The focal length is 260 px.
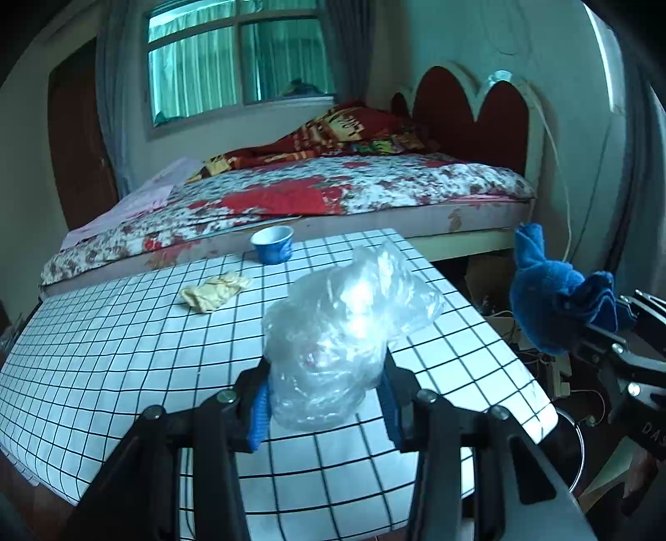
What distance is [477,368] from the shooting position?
248 mm

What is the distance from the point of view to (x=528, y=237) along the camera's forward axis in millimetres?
138

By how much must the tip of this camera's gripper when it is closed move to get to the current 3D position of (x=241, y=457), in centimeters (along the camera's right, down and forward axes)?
(-8.1, 13.3, 6.5)

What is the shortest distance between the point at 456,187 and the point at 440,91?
0.909 meters

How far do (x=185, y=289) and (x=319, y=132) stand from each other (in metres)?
1.360

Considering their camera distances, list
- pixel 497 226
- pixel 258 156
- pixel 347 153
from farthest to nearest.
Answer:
1. pixel 258 156
2. pixel 347 153
3. pixel 497 226

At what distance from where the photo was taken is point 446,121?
1090 mm

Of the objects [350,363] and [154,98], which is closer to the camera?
[350,363]

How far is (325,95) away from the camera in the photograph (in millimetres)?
1640

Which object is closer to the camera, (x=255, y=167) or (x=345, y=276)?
(x=345, y=276)

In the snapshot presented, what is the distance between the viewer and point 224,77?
4.595 ft

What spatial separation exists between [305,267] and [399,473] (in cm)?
37.4

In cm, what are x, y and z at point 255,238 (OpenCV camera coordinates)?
(-14.0, -9.3, 49.5)

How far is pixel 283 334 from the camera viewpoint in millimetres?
88

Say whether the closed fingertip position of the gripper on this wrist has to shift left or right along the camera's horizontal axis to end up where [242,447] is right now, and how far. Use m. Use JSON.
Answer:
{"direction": "left", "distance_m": 0.024}

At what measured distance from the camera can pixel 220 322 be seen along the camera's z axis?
36.6cm

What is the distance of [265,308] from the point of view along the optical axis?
15.19 inches

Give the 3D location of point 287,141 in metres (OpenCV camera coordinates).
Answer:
(-0.241, -0.901, 1.421)

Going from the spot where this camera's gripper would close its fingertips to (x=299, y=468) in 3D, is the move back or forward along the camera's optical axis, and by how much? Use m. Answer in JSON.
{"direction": "forward", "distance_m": 0.056}

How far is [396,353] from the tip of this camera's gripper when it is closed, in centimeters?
18.6

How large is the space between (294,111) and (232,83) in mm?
586

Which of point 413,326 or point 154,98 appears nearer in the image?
point 413,326

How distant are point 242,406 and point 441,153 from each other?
1.518 meters

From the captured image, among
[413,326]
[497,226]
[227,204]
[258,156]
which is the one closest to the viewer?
[413,326]

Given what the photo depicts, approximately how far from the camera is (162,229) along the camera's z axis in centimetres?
55.6

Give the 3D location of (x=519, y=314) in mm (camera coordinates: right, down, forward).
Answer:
(113, 18, 116)

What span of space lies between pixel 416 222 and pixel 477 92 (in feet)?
2.860
